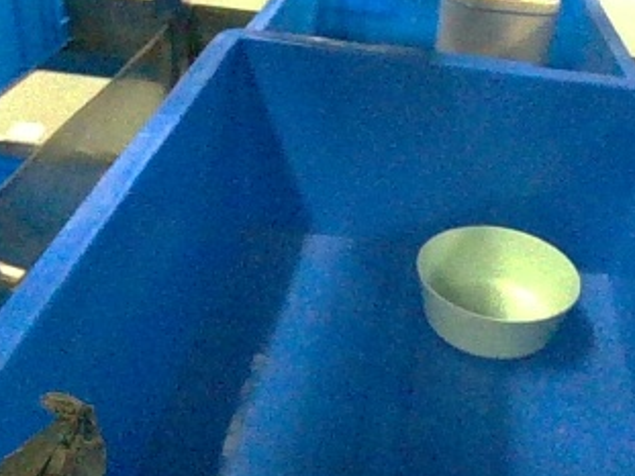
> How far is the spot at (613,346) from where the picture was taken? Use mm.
607 millimeters
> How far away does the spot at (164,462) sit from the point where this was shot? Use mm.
502 millimeters
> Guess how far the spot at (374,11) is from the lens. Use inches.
40.0 inches
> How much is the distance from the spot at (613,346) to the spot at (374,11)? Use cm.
56.8 centimeters
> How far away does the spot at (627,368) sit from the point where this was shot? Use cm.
58.5 centimeters
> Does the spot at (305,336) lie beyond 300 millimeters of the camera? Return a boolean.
true
